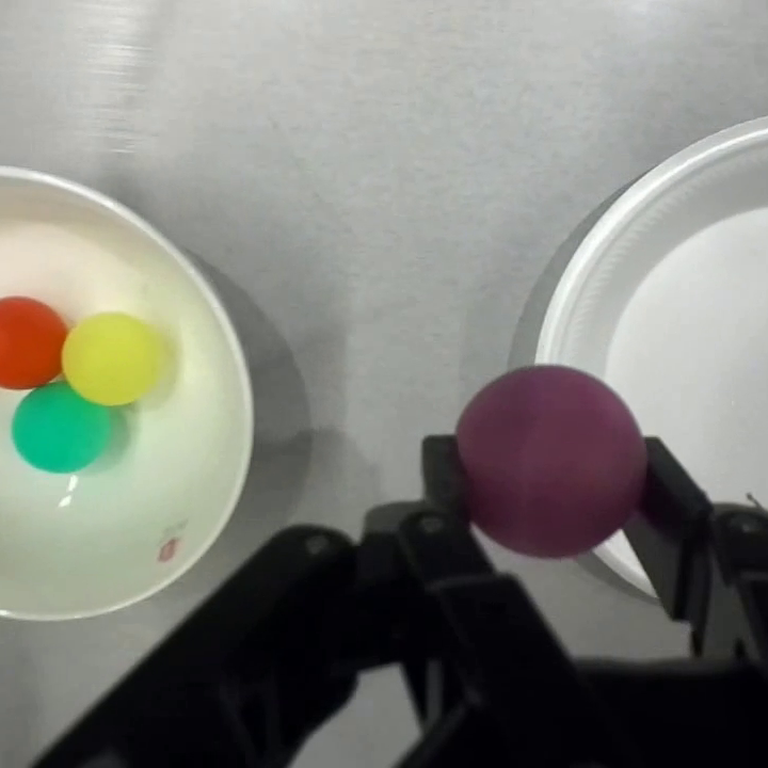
At which pixel can you see a purple ball, and how far away, in millimetres? Format: JSON
=> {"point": [550, 461], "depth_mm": 151}
Give the pixel coordinates of a red ball. Format: JSON
=> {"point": [17, 342]}
Estimate the green ball's real width, not how big it looks in the image. Answer in millimetres. Format: JSON
=> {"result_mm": 40}
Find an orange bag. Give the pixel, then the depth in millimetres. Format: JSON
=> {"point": null, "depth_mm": null}
